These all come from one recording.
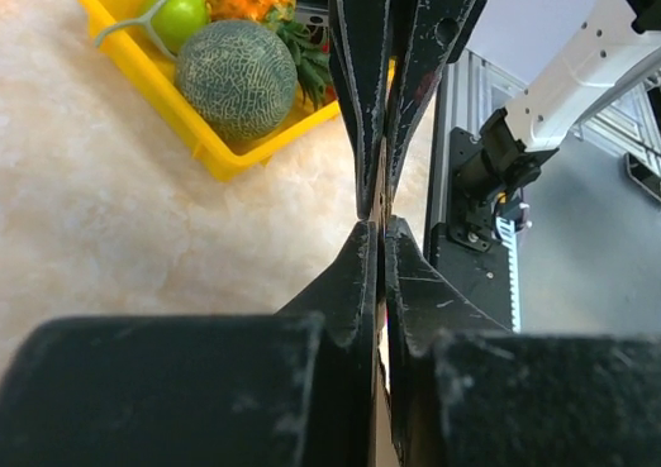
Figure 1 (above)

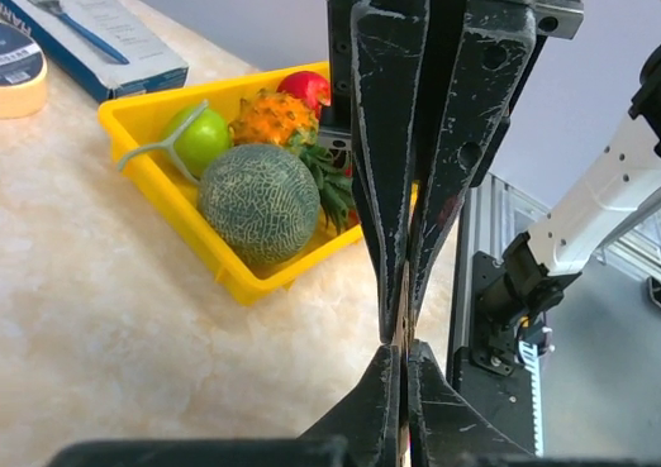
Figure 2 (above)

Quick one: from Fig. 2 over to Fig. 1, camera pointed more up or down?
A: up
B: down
B
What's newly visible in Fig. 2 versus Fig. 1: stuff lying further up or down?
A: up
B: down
A
